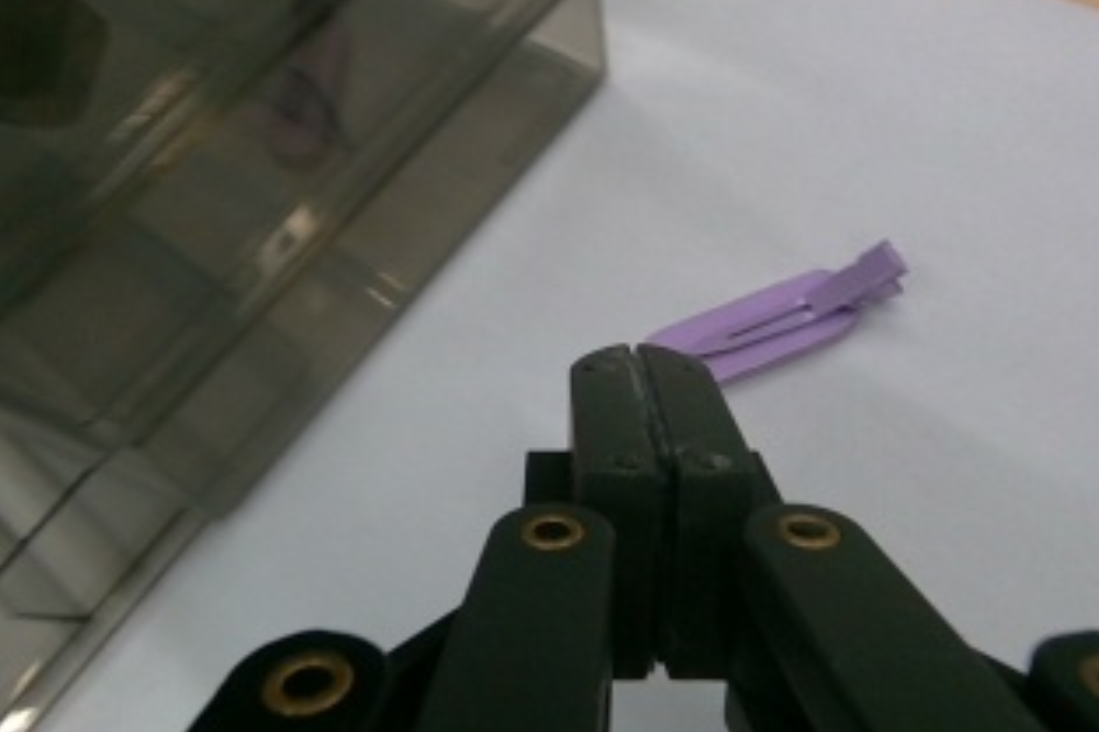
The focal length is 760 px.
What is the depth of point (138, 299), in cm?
11.0
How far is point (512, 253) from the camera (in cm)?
17.0
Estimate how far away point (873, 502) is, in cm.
13.9
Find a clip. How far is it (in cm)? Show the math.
Pixel: (785, 323)
Opposite edges: (769, 289), (795, 354)
Span in the image = √((795 − 769)² + (354 − 289)²) = 70 px
Real span ≈ 1.5 cm
Distance from the camera = focal length × real span / span in the image = 760 × 1.5 / 70 = 16.3 cm
